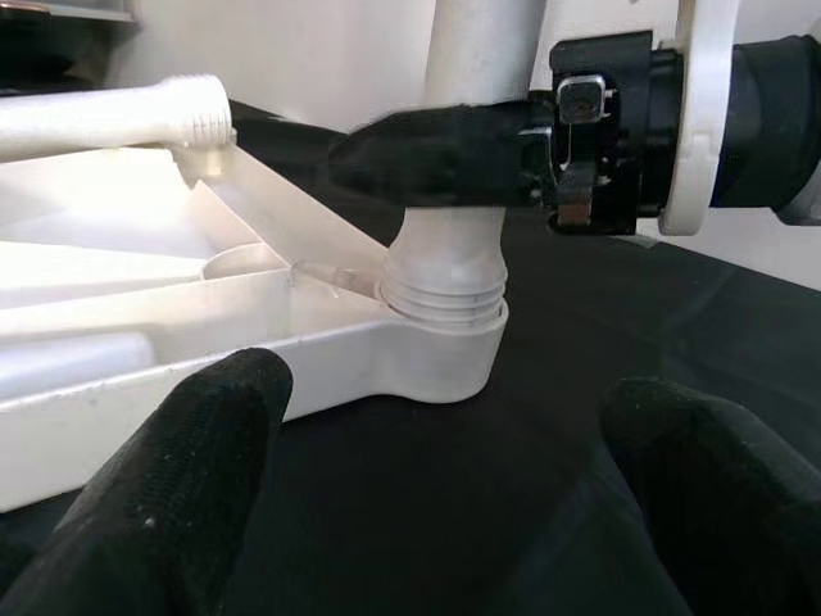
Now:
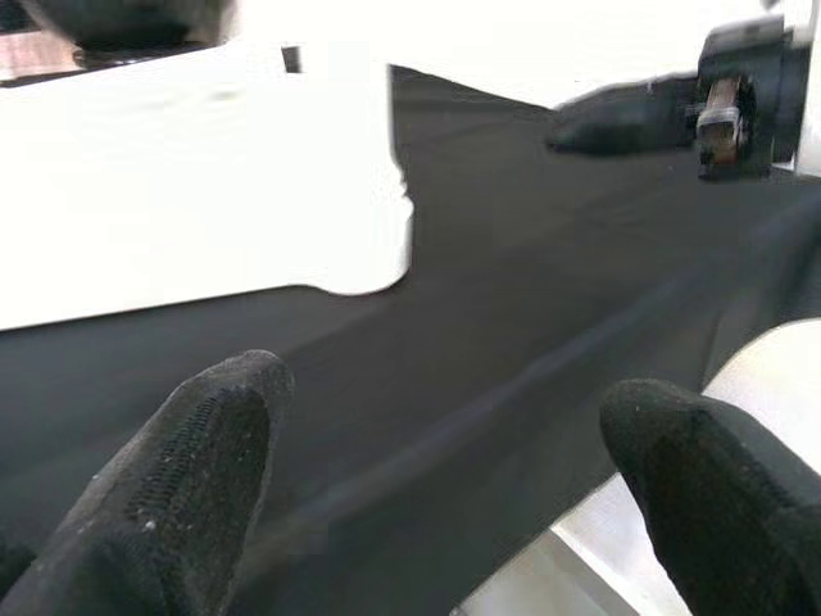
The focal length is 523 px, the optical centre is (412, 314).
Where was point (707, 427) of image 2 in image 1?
on the gripper
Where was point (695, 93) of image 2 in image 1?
moved
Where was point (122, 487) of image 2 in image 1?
on the gripper
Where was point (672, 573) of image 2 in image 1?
on the gripper
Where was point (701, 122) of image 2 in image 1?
moved
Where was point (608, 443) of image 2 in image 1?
on the gripper
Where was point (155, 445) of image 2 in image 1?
on the gripper
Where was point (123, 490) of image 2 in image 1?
on the gripper
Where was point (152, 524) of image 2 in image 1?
on the gripper
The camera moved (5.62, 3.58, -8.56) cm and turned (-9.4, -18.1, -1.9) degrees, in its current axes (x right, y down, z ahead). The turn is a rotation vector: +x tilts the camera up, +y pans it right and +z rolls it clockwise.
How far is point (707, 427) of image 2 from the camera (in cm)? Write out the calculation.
Match in image 1: it moves with the camera, so can't triangulate
Depth: about 7.5 cm
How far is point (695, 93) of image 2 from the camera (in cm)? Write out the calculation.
Match in image 1: it moved, so can't triangulate
Depth: about 23.5 cm
